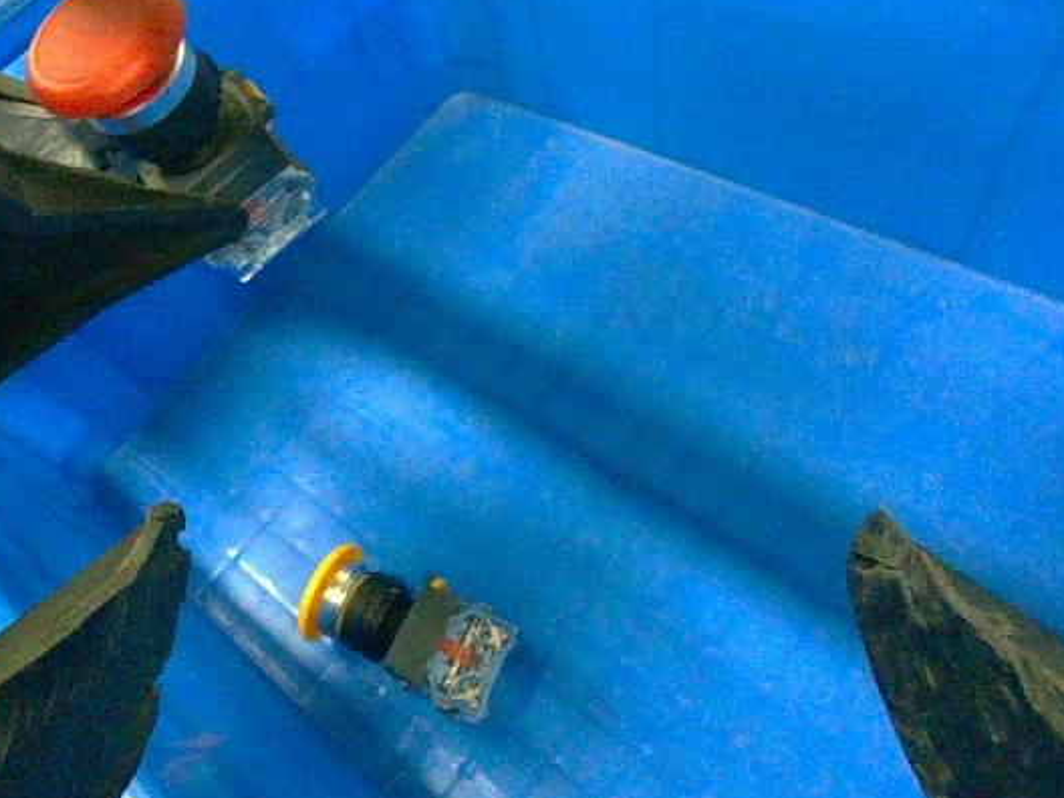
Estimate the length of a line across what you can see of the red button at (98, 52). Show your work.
Real size: about 3.8 cm
Edges: (34, 94), (182, 0)
Apparent size = sqrt((182 - 34)^2 + (94 - 0)^2) = 175 px
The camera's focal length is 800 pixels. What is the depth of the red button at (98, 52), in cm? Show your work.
Depth = focal length * real size / apparent size = 800 * 3.8 / 175 = 17.4 cm
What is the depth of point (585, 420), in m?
0.343
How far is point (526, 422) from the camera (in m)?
0.349
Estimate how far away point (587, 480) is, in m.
0.329
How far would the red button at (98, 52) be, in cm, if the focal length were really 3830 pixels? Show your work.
Depth = focal length * real size / apparent size = 3830 * 3.8 / 175 = 83.2 cm
